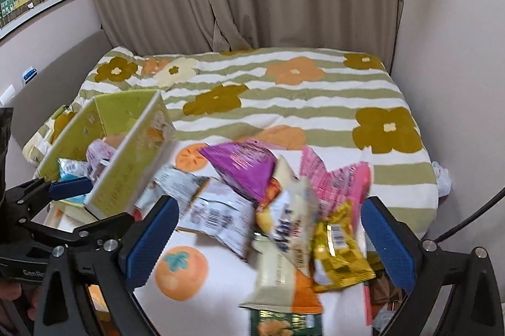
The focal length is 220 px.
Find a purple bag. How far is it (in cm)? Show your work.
Pixel: (246, 164)
Edge pixels: (225, 182), (253, 141)
Size in pixels = √((253 − 225)² + (182 − 141)²) = 50 px
True size ≈ 7.7 cm
Depth = focal length × true size ÷ size in pixels = 220 × 7.7 ÷ 50 = 33.9 cm
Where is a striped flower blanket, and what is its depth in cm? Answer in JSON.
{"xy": [285, 93], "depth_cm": 90.5}
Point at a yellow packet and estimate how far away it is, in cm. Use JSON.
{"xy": [338, 253], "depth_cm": 21.9}
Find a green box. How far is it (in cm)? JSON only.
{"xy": [125, 178], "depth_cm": 32.1}
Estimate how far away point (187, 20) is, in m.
1.261
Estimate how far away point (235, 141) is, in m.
0.727
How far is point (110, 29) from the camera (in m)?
1.218
